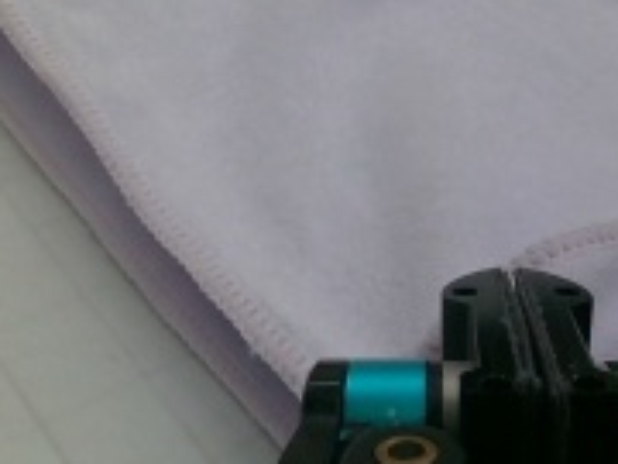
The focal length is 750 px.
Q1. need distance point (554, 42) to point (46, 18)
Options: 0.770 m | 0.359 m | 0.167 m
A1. 0.167 m

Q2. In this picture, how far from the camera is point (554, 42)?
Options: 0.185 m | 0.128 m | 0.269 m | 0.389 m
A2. 0.269 m

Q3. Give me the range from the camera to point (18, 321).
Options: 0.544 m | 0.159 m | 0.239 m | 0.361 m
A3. 0.159 m

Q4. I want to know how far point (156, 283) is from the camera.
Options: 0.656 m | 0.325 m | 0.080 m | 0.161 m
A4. 0.161 m

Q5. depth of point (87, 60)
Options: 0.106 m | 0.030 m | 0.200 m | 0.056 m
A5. 0.200 m

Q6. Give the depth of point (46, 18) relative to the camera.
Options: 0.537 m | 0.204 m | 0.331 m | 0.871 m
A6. 0.204 m

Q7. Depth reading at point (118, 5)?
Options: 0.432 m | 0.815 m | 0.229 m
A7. 0.229 m

